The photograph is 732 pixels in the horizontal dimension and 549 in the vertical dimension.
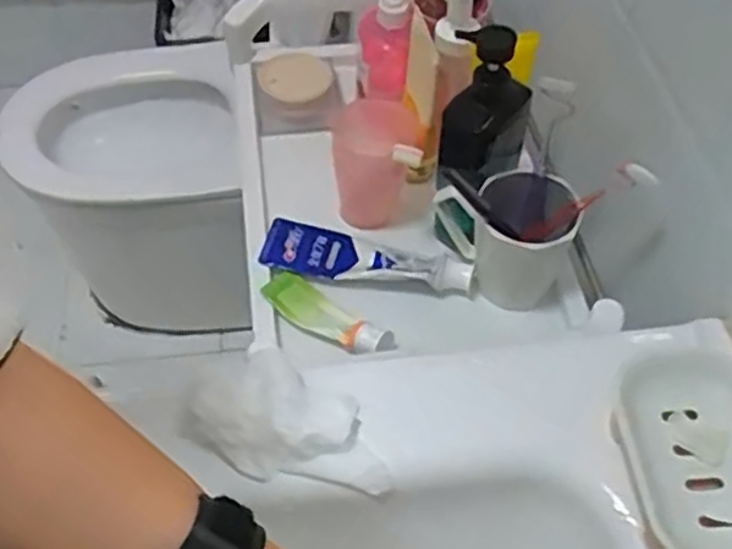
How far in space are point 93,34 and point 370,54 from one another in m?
1.023

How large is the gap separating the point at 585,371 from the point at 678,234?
0.219m

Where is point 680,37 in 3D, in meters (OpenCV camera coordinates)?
(0.247, -0.186, 0.623)

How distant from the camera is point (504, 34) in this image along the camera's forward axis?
0.611 metres

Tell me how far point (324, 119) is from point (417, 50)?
0.134 m

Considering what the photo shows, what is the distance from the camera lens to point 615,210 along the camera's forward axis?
0.747 meters

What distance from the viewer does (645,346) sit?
1.828 feet

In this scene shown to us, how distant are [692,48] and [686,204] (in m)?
0.133

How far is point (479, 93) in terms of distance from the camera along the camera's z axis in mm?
646

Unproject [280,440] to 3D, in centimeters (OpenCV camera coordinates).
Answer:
(-5.3, 10.2, 49.2)

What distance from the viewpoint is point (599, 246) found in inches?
30.65

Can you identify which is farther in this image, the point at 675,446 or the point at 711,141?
the point at 711,141

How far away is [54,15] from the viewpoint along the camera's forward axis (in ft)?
5.446

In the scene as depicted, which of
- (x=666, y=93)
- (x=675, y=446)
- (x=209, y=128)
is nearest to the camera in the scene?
(x=675, y=446)

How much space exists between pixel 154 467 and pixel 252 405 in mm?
144

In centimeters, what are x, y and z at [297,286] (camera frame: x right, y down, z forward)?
(-6.2, 1.1, 71.6)

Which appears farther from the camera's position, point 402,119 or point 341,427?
point 402,119

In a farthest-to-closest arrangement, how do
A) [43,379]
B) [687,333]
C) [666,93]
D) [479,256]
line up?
[479,256]
[666,93]
[687,333]
[43,379]

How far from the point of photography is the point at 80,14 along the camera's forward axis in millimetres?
1646

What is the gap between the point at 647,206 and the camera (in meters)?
0.711

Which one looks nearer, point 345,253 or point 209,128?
point 345,253

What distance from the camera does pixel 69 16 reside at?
1654mm

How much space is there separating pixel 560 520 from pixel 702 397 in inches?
4.80
